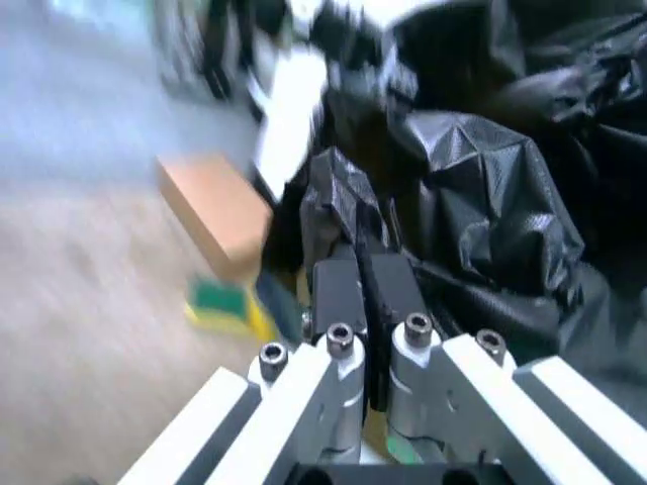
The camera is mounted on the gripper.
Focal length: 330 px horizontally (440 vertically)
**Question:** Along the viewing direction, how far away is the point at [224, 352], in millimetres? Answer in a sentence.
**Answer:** The distance from the camera to the point at [224, 352] is 606 mm.

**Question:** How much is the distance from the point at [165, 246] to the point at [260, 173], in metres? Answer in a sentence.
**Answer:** The direct distance between the point at [165, 246] and the point at [260, 173] works out to 0.349 m.

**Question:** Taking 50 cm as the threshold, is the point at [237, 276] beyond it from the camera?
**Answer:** yes

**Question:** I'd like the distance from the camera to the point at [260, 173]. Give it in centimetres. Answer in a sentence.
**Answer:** From the viewpoint of this photo, the point at [260, 173] is 97.9 cm away.

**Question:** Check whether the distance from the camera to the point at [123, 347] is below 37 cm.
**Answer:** no

